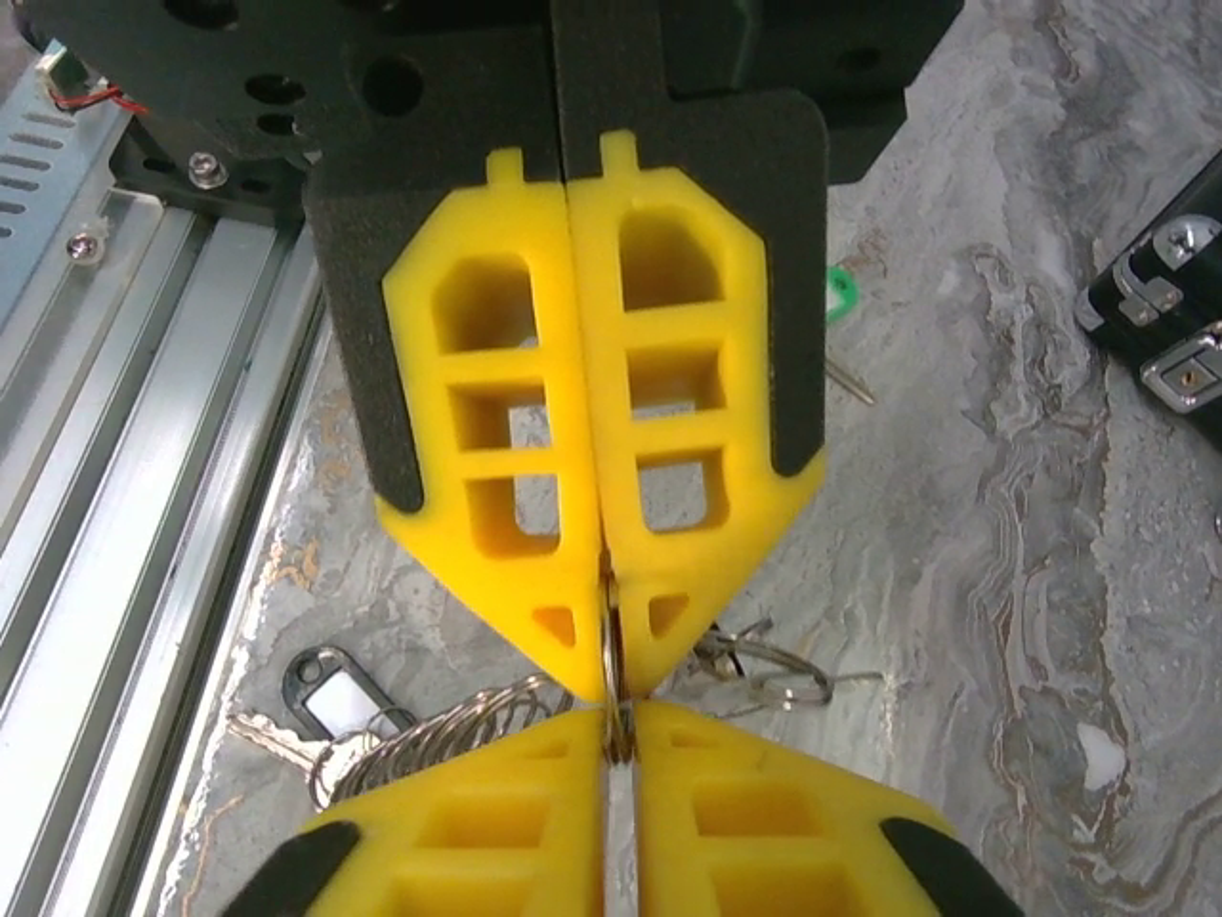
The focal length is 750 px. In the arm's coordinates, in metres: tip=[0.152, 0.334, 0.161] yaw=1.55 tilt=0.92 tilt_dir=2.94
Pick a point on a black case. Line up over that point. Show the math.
Black case: at (1152, 310)
Where the gripper would land: (514, 791)
Offset right in the image ≈ 0.248 m
Offset up in the image ≈ 0.175 m
Image right, in the arm's axes = (cos(yaw), sin(yaw)) = (cos(1.55), sin(1.55)) = (0.021, 1.000)
Image up, in the arm's axes = (-sin(yaw), cos(yaw)) = (-1.000, 0.021)
Move = offset right × image right + offset up × image up = 0.248 × (0.021, 1.000) + 0.175 × (-1.000, 0.021) = (-0.170, 0.252) m
Goal = tip + move = (0.152, 0.334) + (-0.170, 0.252) = (-0.018, 0.586) m
Distance to move = √((-0.170)² + 0.252²) = 0.304 m
Lined up already (within 0.02 m)? 0.304 ≥ 0.02, so no
